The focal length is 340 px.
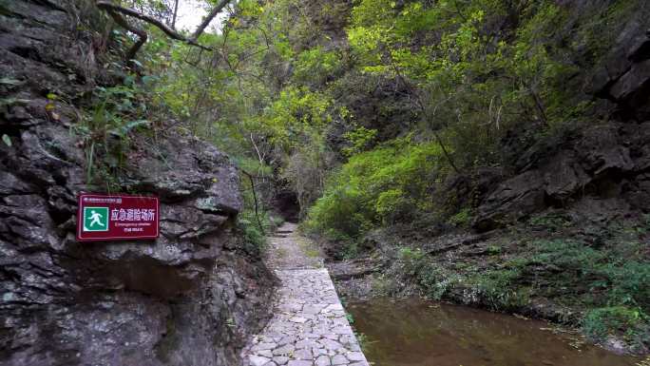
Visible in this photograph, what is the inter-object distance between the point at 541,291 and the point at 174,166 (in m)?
6.40

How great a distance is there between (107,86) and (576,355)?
664 cm

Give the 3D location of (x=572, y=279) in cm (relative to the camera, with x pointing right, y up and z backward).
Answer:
(432, -169, -586)

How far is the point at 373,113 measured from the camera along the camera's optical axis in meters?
16.2

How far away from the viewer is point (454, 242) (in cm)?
827

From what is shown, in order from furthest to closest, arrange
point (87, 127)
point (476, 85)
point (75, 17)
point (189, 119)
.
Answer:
1. point (476, 85)
2. point (189, 119)
3. point (75, 17)
4. point (87, 127)

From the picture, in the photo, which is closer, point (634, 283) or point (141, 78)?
point (141, 78)

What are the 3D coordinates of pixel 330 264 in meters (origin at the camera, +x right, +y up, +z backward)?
(0.16, -2.51, -10.29)

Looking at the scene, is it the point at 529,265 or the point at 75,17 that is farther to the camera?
the point at 529,265

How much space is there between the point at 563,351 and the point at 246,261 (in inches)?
195

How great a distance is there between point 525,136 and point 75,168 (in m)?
9.34

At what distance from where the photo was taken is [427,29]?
32.1 feet

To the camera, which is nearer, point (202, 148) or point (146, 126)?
point (146, 126)

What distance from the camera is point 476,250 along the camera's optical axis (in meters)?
7.58

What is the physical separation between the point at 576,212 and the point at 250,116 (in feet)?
24.9

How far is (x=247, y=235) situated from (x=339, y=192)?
595cm

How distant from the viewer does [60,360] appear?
2.33 meters

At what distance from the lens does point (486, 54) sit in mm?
8727

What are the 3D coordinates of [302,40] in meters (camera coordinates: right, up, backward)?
(-0.81, 5.19, -12.21)

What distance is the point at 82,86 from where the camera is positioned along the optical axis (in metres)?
3.13

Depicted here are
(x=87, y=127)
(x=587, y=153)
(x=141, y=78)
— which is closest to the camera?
(x=87, y=127)

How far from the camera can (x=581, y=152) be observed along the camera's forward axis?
7266mm

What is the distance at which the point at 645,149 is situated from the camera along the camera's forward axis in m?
6.61
